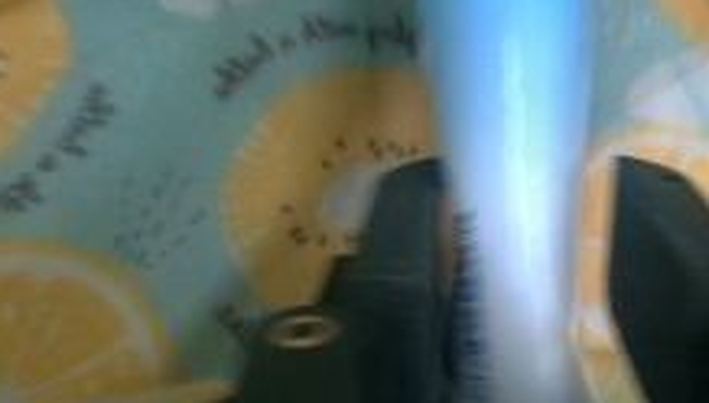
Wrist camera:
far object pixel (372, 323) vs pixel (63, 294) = pixel (63, 294)
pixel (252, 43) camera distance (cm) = 12.9
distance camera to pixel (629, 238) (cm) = 8.7
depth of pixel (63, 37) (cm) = 13.0
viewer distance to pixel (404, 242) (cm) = 8.1
